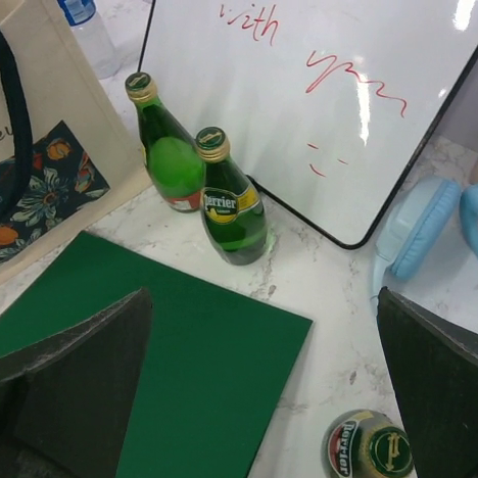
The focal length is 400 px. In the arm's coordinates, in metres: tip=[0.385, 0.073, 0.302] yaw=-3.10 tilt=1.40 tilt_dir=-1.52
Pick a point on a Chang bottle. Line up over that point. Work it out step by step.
Chang bottle: pixel (174, 163)
Spot straight below the gripper: (284, 412)
Offset right in the picture ≈ -0.112 m
Offset up in the picture ≈ 0.246 m
Picture right, in the arm's axes = (cos(yaw), sin(yaw)) = (cos(-3.10), sin(-3.10)) = (-0.999, -0.042)
Picture up, in the arm's axes = (-sin(yaw), cos(yaw)) = (0.042, -0.999)
Move = offset right · picture right + offset up · picture up = -0.112 · (-0.999, -0.042) + 0.246 · (0.042, -0.999) = (0.122, -0.241) m
Goal = tip + move = (0.385, 0.073) + (0.122, -0.241) = (0.507, -0.168) m
Distance to move = √(0.122² + (-0.241)²) = 0.270 m
Already lined up (within 0.02 m)? 0.270 ≥ 0.02, so no
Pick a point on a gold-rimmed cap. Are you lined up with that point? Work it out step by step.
Gold-rimmed cap: pixel (212, 142)
Spot straight below the gripper: (284, 412)
Offset right in the picture ≈ -0.048 m
Offset up in the picture ≈ 0.180 m
Picture right, in the arm's axes = (cos(yaw), sin(yaw)) = (cos(-3.10), sin(-3.10)) = (-0.999, -0.042)
Picture up, in the arm's axes = (-sin(yaw), cos(yaw)) = (0.042, -0.999)
Move = offset right · picture right + offset up · picture up = -0.048 · (-0.999, -0.042) + 0.180 · (0.042, -0.999) = (0.056, -0.178) m
Goal = tip + move = (0.385, 0.073) + (0.056, -0.178) = (0.441, -0.105) m
Distance to move = √(0.056² + (-0.178)²) = 0.187 m
Lined up (within 0.02 m)? 0.187 ≥ 0.02, so no
